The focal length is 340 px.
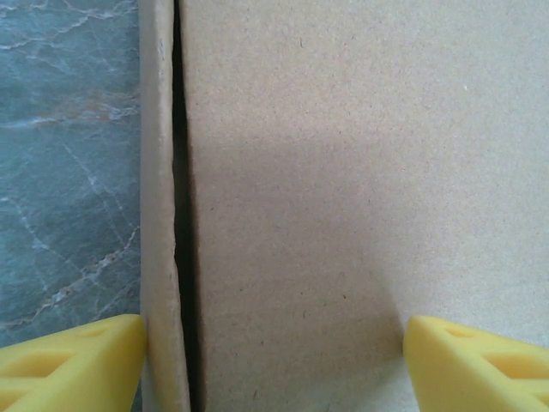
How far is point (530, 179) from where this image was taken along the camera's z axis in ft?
0.384

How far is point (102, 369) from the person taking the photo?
0.072 m

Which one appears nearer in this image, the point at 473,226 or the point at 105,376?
the point at 105,376

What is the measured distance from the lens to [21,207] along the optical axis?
0.101 m

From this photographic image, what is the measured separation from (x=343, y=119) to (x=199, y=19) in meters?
0.050

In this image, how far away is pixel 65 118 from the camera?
0.107m

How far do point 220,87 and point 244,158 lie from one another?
0.021m

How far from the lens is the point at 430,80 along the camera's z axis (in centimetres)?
11.1

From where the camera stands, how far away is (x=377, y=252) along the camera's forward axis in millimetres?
97

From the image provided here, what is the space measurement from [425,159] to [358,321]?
54 millimetres

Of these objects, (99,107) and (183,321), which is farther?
(99,107)

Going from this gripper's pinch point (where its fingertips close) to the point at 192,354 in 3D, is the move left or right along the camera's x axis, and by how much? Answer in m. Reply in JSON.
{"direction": "left", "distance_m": 0.020}

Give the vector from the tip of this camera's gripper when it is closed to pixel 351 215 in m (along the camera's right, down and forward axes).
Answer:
(0.022, -0.032, 0.003)

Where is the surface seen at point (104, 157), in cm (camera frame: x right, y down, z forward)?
(-5.5, -1.6, 11.1)

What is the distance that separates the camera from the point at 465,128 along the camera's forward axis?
111mm

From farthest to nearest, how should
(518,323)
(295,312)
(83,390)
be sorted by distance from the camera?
1. (518,323)
2. (295,312)
3. (83,390)

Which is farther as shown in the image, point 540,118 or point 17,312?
point 540,118

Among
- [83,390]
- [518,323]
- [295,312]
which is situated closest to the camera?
[83,390]

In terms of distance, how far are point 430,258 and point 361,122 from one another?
46 mm

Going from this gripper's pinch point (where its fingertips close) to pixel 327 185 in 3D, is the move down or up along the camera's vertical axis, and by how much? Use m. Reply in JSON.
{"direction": "up", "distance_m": 0.041}

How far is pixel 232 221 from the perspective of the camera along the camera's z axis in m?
0.088

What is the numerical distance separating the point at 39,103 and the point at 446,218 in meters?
0.132

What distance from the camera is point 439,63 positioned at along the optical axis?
0.113m

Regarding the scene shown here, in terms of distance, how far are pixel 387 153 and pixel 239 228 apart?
0.051 m

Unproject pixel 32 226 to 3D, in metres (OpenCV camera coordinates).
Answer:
(-0.073, 0.006, 0.102)

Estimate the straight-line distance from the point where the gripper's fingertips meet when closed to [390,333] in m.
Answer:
0.033

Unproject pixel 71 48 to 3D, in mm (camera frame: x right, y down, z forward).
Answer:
(-65, -51, 109)
